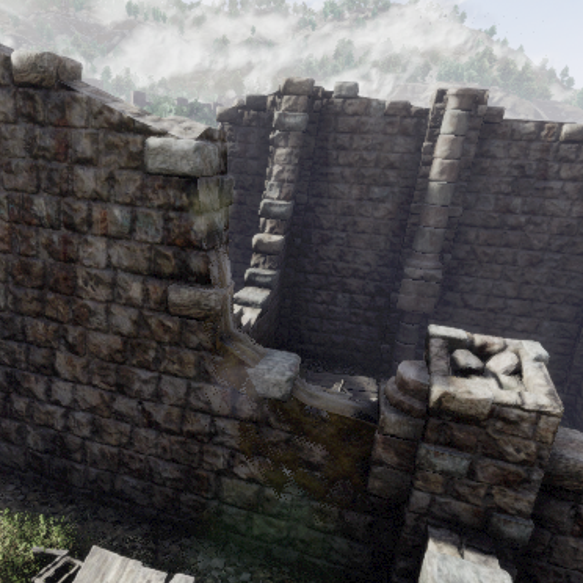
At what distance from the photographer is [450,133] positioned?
1388 centimetres

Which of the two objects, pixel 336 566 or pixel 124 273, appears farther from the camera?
pixel 336 566

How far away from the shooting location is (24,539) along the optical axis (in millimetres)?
6231

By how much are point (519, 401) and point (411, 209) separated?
9466mm

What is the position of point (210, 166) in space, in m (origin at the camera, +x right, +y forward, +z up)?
(-1.11, 6.62, 1.68)

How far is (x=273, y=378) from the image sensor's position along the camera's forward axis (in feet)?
22.1

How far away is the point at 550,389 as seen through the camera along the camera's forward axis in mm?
6191

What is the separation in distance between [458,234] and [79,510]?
39.5ft

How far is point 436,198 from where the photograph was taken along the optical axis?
562 inches

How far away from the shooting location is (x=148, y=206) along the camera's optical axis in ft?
21.3

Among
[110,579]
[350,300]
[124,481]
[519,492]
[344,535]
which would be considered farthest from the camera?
[350,300]

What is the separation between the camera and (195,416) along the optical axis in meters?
7.20

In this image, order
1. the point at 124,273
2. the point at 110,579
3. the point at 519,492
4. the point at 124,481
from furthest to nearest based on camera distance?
the point at 124,481 > the point at 124,273 > the point at 519,492 > the point at 110,579

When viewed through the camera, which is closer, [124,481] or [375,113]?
[124,481]

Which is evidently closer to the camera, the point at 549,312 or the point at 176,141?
the point at 176,141

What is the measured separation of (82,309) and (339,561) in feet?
17.0

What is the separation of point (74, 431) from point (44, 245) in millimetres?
3031

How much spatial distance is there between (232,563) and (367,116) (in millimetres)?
11904

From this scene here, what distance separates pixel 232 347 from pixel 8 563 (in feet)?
12.8

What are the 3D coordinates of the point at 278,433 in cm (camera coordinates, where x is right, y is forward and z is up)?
(-23, 703, -196)

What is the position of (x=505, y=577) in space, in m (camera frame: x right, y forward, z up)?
(2.20, 5.71, -3.01)

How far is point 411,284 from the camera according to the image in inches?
583

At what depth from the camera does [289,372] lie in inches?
264
